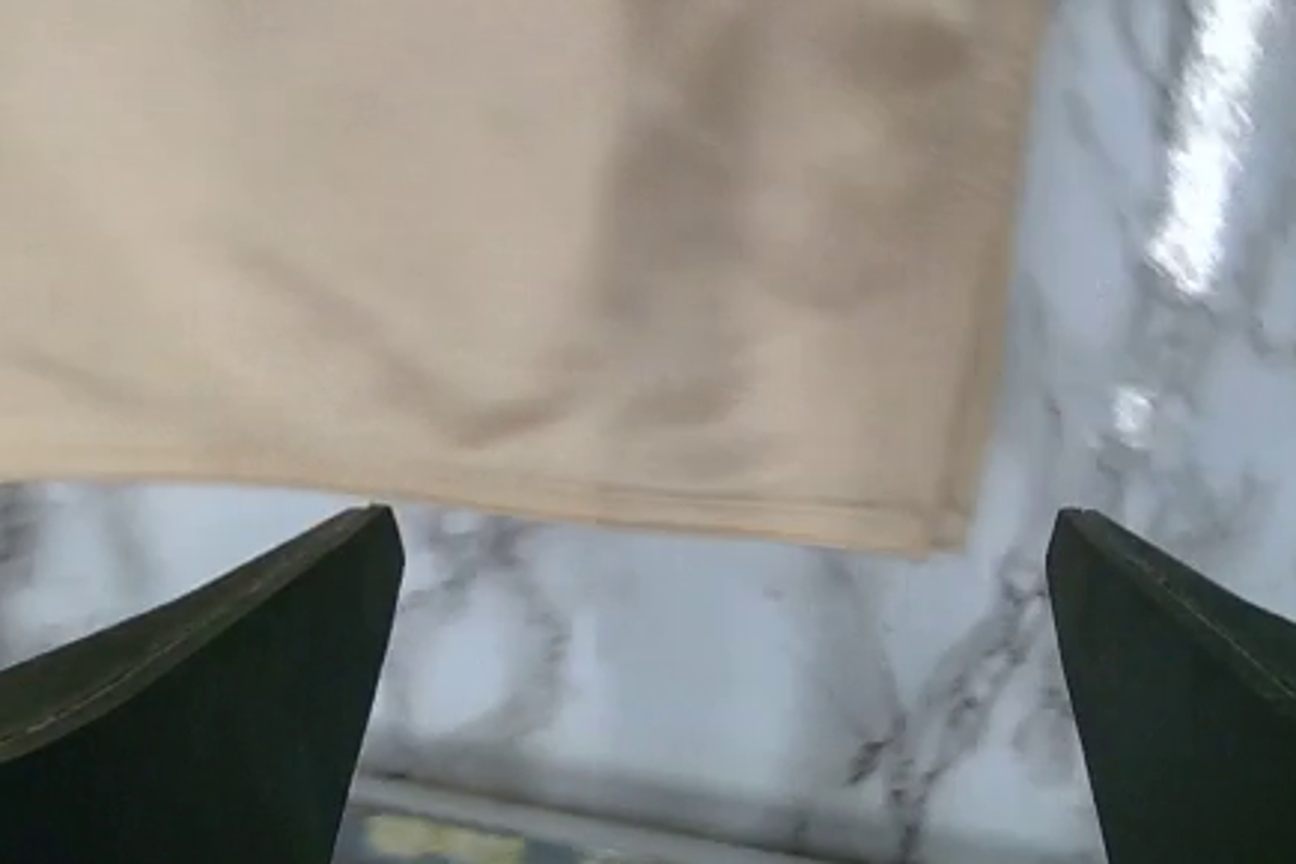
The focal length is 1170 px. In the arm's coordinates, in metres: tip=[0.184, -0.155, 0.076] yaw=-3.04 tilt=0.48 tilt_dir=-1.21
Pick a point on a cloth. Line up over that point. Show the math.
Cloth: pixel (442, 78)
Where the gripper would land: (789, 337)
Offset right in the image ≈ -0.061 m
Offset up in the image ≈ 0.045 m
Image right, in the arm's axes = (cos(yaw), sin(yaw)) = (cos(-3.04), sin(-3.04)) = (-0.995, -0.101)
Image up, in the arm's axes = (-sin(yaw), cos(yaw)) = (0.101, -0.995)
Move = offset right * image right + offset up * image up = -0.061 * (-0.995, -0.101) + 0.045 * (0.101, -0.995) = (0.065, -0.039) m
New position = tip + move = (0.184, -0.155) + (0.065, -0.039) = (0.249, -0.194) m
Length of the move = sqrt(0.065^2 + (-0.039)^2) = 0.076 m
Lined up to begin with (within 0.02 m)? 0.076 >= 0.02, so no
